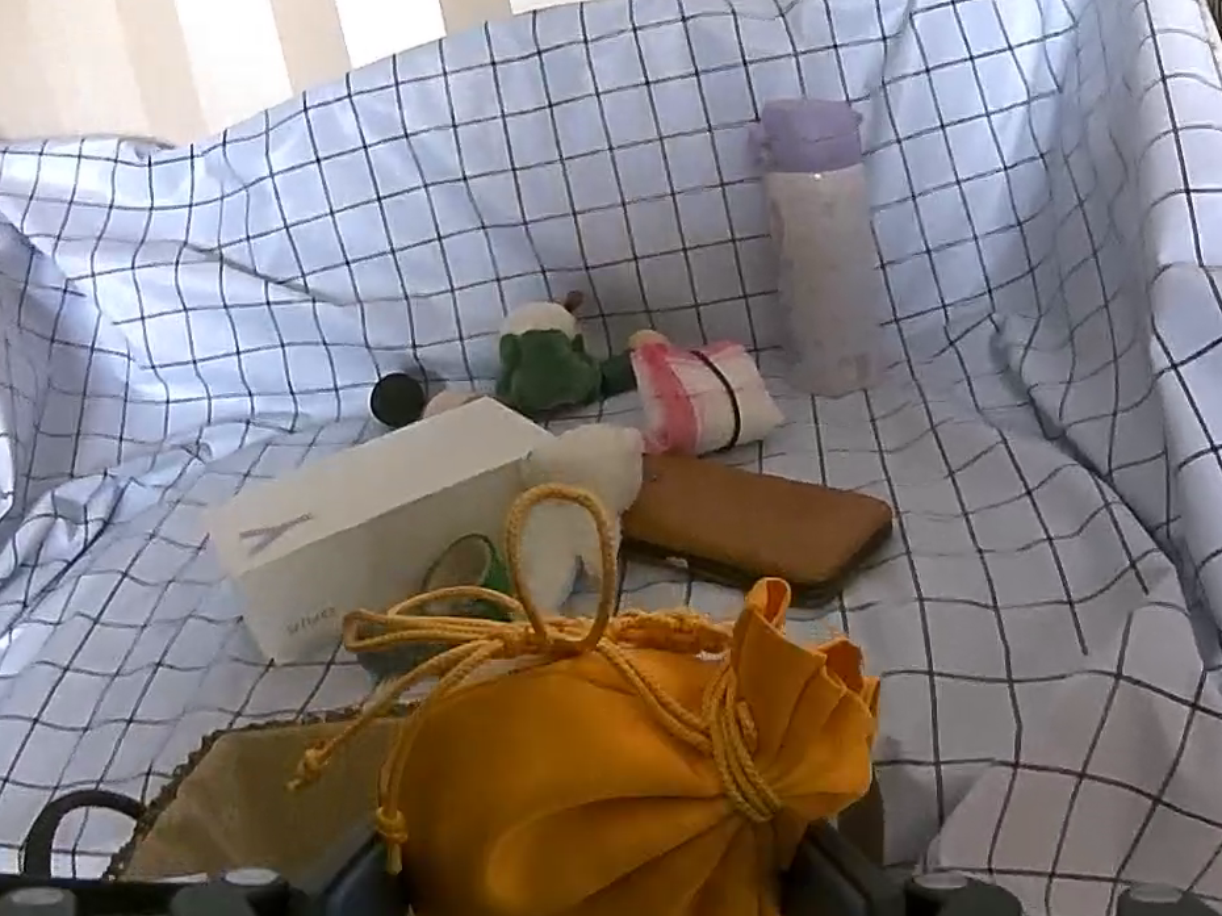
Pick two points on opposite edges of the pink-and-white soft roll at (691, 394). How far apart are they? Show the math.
True size ≈ 7.4 cm
Edges: (637, 394), (769, 394)
Size in the image = 769 - 637 = 132 px
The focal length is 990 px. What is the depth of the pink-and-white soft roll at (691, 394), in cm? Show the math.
Depth = focal length · true size / size in the image = 990 · 7.4 / 132 = 55.5 cm
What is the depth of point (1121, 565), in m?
0.37
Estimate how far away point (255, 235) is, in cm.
63.9
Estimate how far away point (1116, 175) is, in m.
0.44
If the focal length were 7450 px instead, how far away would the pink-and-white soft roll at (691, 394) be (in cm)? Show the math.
Depth = focal length · true size / size in the image = 7450 · 7.4 / 132 = 417.7 cm
